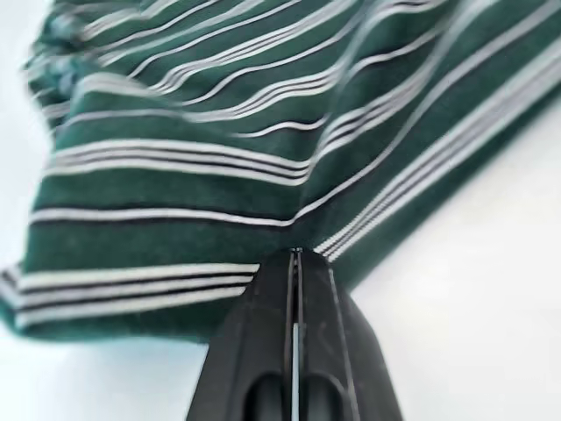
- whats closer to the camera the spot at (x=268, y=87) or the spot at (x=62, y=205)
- The spot at (x=62, y=205)
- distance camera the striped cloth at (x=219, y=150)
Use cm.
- 10.2 cm
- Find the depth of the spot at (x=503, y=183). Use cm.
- 11.4 cm
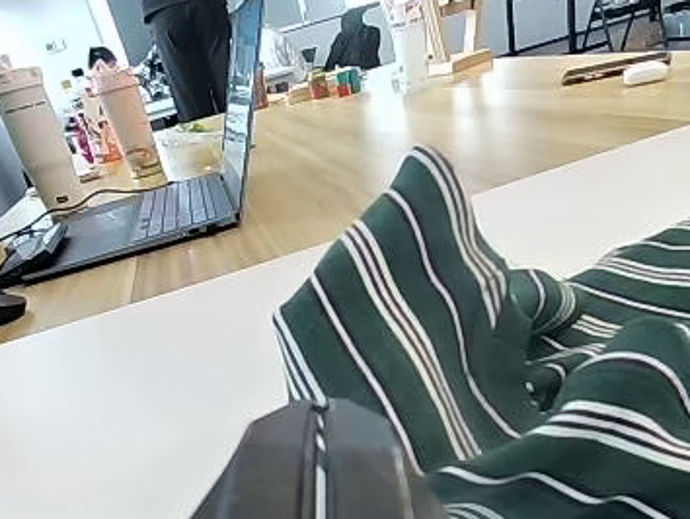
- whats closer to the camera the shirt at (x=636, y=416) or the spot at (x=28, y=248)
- The shirt at (x=636, y=416)
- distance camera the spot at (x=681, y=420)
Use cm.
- 14.6 cm
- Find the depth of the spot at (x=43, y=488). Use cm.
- 24.4 cm
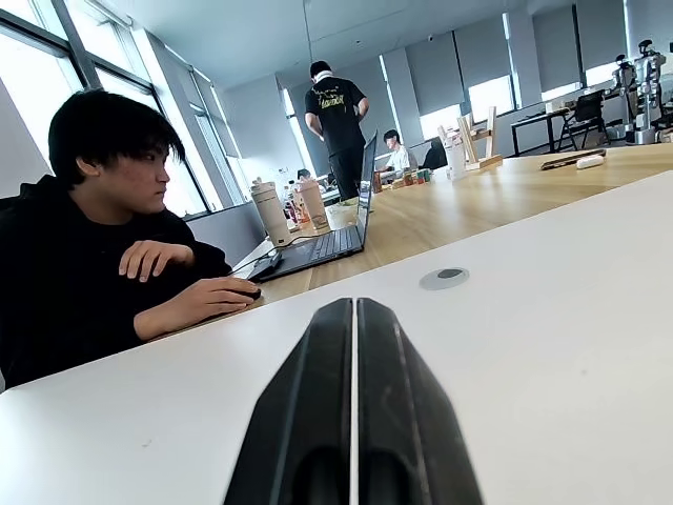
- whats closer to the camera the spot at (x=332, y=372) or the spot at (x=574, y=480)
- The spot at (x=332, y=372)
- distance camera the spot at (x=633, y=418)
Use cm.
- 15.0 cm
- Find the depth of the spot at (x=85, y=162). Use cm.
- 60.1 cm
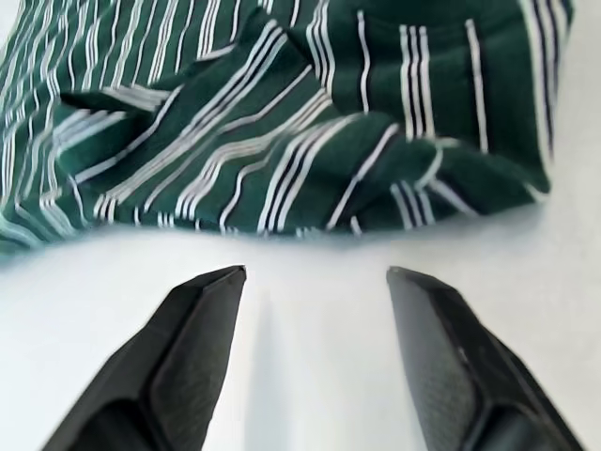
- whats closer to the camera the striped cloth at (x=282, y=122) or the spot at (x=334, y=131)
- The spot at (x=334, y=131)
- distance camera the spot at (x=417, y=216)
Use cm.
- 10.4 cm
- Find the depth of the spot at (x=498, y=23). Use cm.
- 9.4 cm
